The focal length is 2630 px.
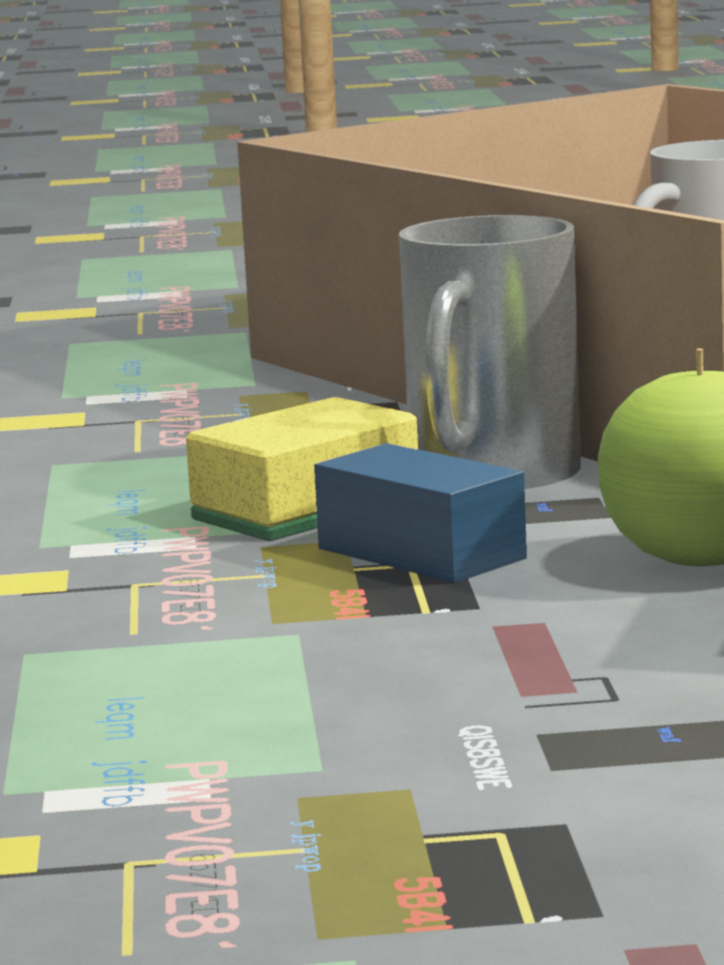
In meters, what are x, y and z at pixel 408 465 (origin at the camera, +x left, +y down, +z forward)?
(-0.019, -0.007, 1.067)

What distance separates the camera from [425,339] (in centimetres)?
115.6

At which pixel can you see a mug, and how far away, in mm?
(493, 342), 1142 mm

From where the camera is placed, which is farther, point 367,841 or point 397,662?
point 397,662

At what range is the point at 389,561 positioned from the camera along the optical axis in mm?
1056

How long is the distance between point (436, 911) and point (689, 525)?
12.04 inches

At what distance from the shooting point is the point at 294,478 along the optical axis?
3.618 ft

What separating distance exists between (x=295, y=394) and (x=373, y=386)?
0.04 metres

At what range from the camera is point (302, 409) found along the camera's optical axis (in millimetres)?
1162

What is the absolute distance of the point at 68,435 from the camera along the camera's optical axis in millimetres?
1300

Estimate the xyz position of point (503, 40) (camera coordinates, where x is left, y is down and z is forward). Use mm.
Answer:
(-167, -519, 3086)

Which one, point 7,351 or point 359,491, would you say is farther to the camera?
point 7,351

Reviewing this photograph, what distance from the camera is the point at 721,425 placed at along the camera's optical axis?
99.9 centimetres

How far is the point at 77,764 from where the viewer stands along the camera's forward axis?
2.821 feet

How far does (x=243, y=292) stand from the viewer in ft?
5.39

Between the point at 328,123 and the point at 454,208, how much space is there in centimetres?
107.2

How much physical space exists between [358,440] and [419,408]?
5.6cm

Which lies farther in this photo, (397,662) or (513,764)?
(397,662)
